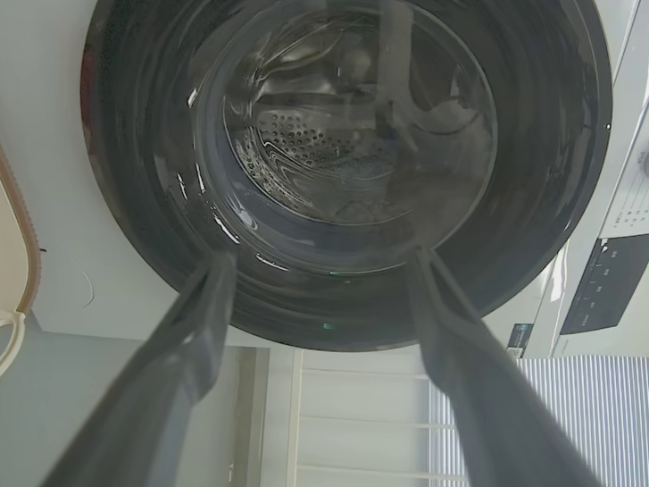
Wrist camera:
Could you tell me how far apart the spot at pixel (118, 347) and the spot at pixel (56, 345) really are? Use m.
About 0.192 m.
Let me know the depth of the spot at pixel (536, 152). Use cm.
About 41.2 cm.
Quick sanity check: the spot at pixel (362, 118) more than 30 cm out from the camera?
Yes.
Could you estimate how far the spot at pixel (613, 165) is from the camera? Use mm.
About 444 mm.
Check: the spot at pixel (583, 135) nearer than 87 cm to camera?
Yes.
